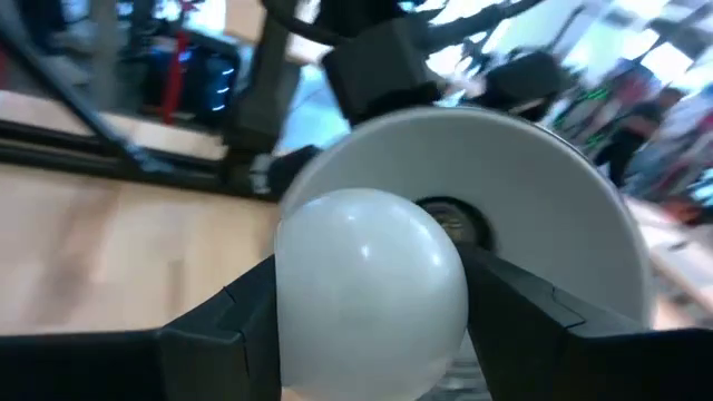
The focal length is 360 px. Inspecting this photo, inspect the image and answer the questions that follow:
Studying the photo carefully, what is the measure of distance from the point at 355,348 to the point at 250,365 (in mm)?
24

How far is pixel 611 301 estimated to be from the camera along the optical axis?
0.446ft

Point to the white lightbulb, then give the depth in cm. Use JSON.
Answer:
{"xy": [368, 292], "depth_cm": 7.9}

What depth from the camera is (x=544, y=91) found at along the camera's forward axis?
0.20m

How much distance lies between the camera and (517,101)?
0.21 metres

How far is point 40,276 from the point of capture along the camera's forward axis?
0.37 metres

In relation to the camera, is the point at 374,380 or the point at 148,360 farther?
the point at 374,380

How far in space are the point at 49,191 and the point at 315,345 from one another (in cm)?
54.4

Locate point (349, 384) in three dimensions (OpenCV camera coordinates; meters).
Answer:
(-0.001, 0.041, 0.080)

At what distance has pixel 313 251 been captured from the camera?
82 millimetres

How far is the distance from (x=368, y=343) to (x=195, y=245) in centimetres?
47.1

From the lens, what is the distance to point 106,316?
0.37m

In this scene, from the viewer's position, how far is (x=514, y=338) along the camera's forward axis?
0.240ft

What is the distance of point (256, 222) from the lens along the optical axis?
1.906 feet

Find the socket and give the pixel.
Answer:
(452,223)

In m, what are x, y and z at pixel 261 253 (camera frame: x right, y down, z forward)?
(-0.137, 0.077, 0.531)

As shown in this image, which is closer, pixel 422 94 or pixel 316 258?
pixel 316 258

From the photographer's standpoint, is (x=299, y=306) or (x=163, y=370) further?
(x=299, y=306)

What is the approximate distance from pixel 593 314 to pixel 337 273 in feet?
0.16
